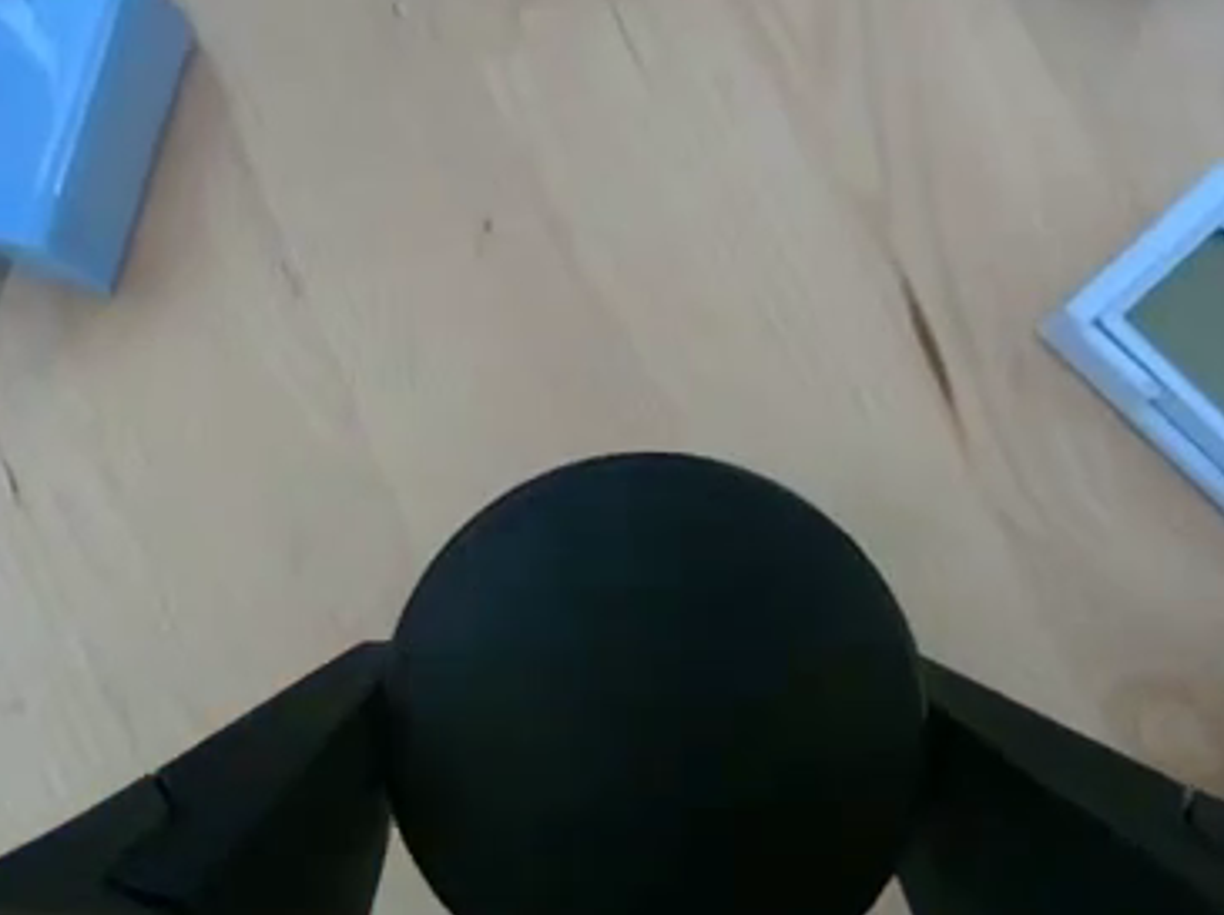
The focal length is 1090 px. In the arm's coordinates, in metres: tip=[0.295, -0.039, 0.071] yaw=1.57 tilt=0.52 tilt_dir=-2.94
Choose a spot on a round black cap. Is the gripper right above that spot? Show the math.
Round black cap: pixel (658, 675)
Going straight down, the gripper lands at: (630, 692)
Offset right in the picture ~ 0.003 m
Offset up in the picture ~ 0.002 m
Picture right, in the arm's axes = (cos(yaw), sin(yaw)) = (cos(1.57), sin(1.57)) = (0.001, 1.000)
Picture up, in the arm's axes = (-sin(yaw), cos(yaw)) = (-1.000, 0.001)
Move = offset right * picture right + offset up * picture up = 0.003 * (0.001, 1.000) + 0.002 * (-1.000, 0.001) = (-0.002, 0.003) m
New position = tip + move = (0.295, -0.039) + (-0.002, 0.003) = (0.293, -0.036) m
Length of the move = sqrt((-0.002)**2 + 0.003**2) = 0.004 m
Lined up (within 0.02 m)? 0.004 < 0.02, so yes
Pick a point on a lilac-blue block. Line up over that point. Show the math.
Lilac-blue block: pixel (31, 41)
Going straight down, the gripper lands at: (630, 692)
Offset right in the picture ~ -0.103 m
Offset up in the picture ~ 0.111 m
Picture right, in the arm's axes = (cos(yaw), sin(yaw)) = (cos(1.57), sin(1.57)) = (0.001, 1.000)
Picture up, in the arm's axes = (-sin(yaw), cos(yaw)) = (-1.000, 0.001)
Move = offset right * picture right + offset up * picture up = -0.103 * (0.001, 1.000) + 0.111 * (-1.000, 0.001) = (-0.111, -0.103) m
New position = tip + move = (0.295, -0.039) + (-0.111, -0.103) = (0.184, -0.142) m
Length of the move = sqrt((-0.111)**2 + (-0.103)**2) = 0.151 m
Lined up to begin with (within 0.02 m)? 0.151 >= 0.02, so no
